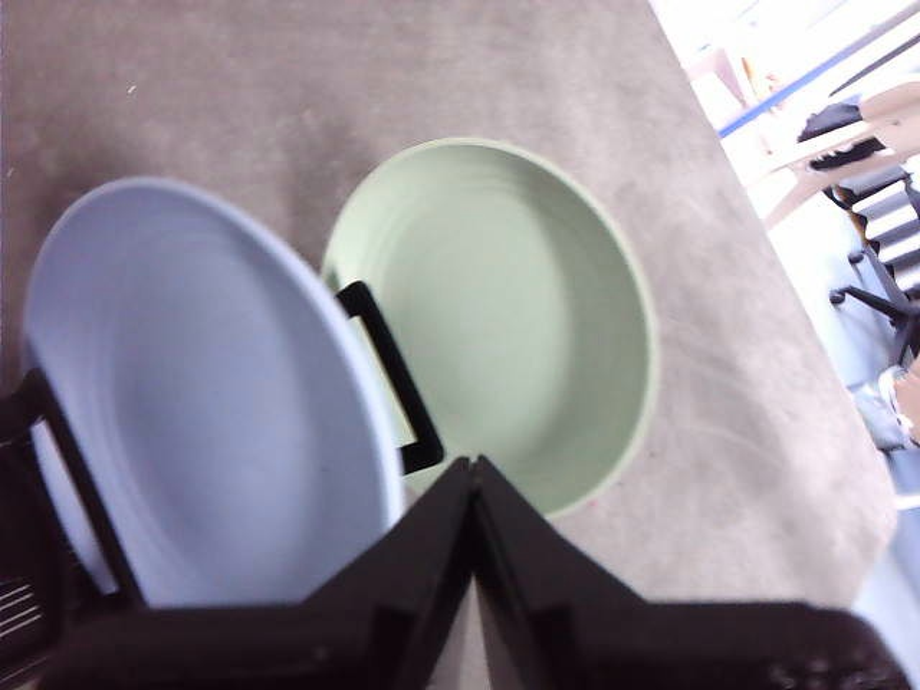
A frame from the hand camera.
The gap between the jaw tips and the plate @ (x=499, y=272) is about 0.22 meters.
